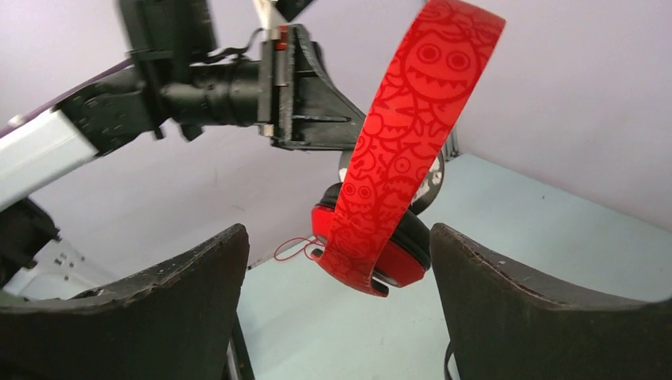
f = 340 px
The gap between the jaw tips and the red headset is about 0.020 metres.
To be in line with the black ear cup seen at (411, 233), the fingertips should slide 0.044 metres right.
The axial distance from the jaws to the black ear cup seen at (411, 233) is 0.028 metres.
